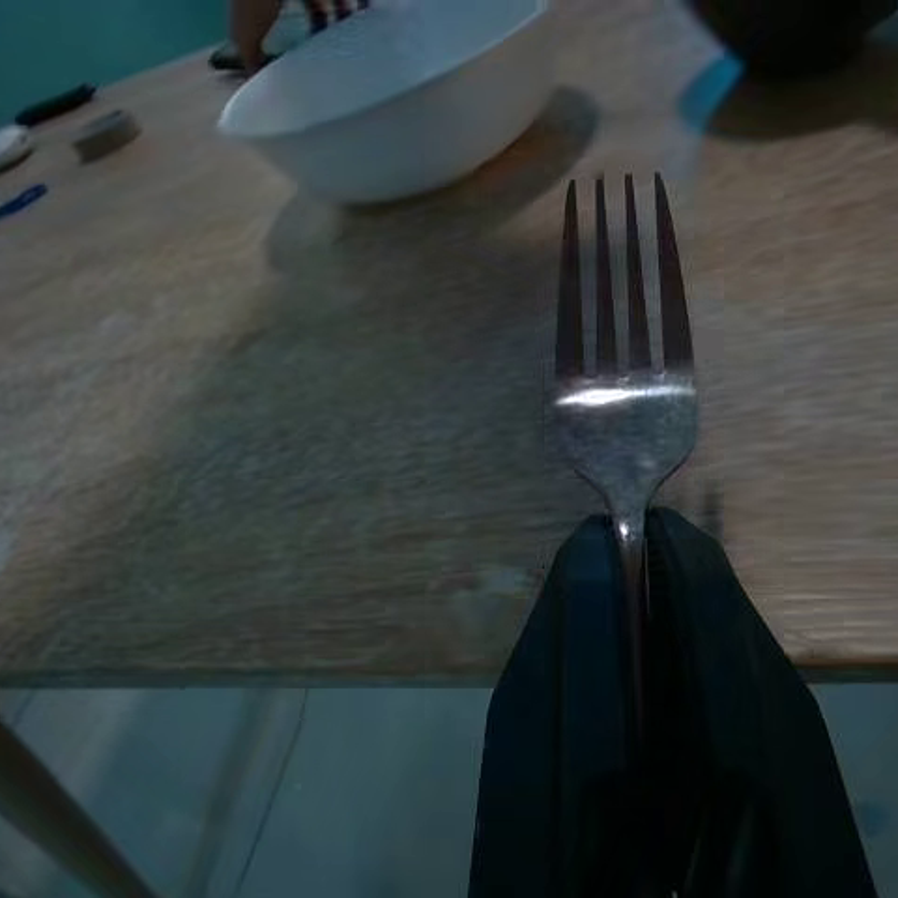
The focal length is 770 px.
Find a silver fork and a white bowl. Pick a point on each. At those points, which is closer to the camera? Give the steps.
Silver fork: pixel (625, 416), depth ≈ 11.7 cm
White bowl: pixel (401, 98), depth ≈ 26.8 cm
Depths: 11.7 < 26.8
Closer: silver fork
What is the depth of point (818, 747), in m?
0.077
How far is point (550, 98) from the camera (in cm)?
34.7
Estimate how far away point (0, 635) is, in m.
0.222
